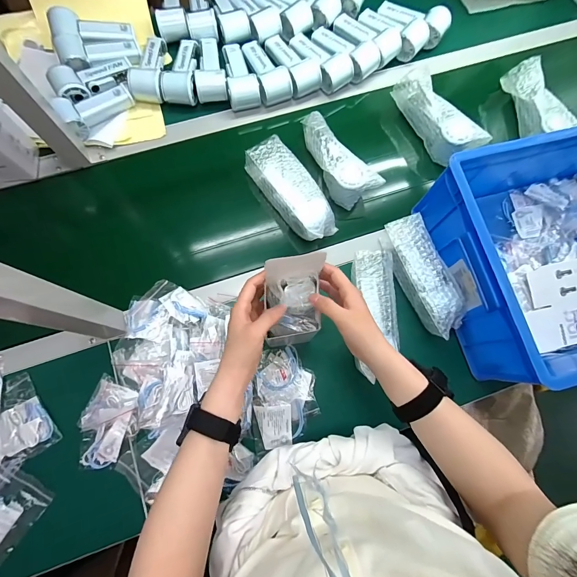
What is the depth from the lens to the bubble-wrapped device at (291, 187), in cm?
60.3
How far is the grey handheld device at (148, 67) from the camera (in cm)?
65.9
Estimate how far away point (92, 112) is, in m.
0.609
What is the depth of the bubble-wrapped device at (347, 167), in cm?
62.2
